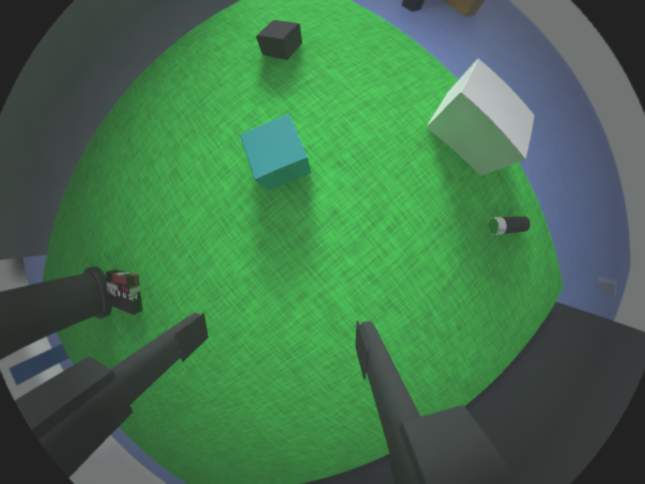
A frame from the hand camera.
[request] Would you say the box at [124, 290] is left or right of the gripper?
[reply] Left.
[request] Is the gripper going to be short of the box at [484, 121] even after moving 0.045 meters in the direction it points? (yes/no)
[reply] No.
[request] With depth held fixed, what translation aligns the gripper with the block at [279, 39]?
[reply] Left by 0.022 meters and up by 0.280 meters.
